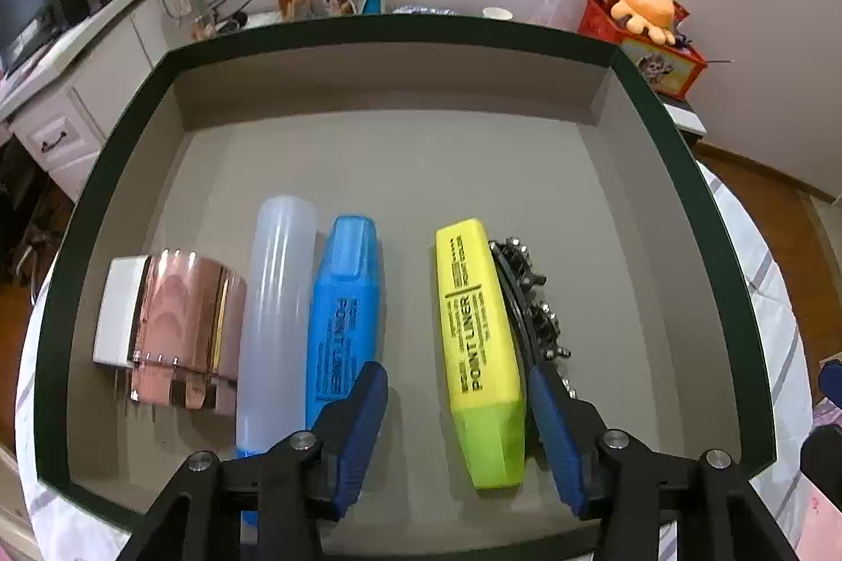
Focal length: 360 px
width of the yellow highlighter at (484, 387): 2.6 centimeters.
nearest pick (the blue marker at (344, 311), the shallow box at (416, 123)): The blue marker.
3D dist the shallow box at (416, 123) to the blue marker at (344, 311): 11.9 centimeters.
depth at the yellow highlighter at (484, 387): 12.1 centimeters.
